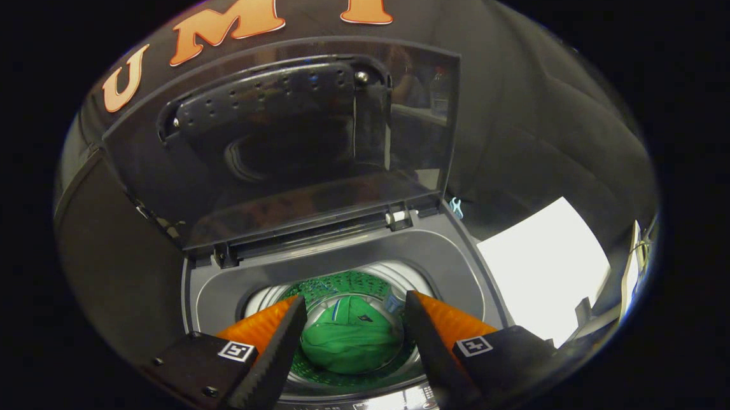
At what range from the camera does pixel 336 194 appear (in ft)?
0.846

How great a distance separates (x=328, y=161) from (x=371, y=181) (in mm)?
65

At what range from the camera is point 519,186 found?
0.874 metres

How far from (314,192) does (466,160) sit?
0.875 m

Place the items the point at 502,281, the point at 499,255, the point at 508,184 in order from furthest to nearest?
the point at 508,184, the point at 499,255, the point at 502,281

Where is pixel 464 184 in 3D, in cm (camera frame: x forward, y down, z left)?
(97.7, -12.6, -52.2)

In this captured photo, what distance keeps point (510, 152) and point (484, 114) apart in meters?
0.268

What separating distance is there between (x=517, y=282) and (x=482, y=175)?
0.839 m

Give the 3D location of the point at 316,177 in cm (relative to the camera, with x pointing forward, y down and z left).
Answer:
(23.4, -3.7, 5.6)

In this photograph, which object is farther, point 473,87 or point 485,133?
point 485,133

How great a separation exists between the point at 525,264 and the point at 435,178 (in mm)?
233

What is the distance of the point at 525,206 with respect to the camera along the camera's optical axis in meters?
0.901

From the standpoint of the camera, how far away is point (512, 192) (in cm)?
91.4

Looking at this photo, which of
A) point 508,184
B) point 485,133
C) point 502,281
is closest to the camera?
point 502,281

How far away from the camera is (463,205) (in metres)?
1.054

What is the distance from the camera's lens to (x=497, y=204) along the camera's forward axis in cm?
98.4

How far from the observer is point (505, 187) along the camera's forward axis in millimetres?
916

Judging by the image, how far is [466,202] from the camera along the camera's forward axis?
3.405 ft

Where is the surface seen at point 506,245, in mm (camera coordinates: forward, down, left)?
(290, 78, -252)

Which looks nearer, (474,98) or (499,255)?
(499,255)

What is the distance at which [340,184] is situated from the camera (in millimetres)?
250

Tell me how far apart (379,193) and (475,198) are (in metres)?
0.942
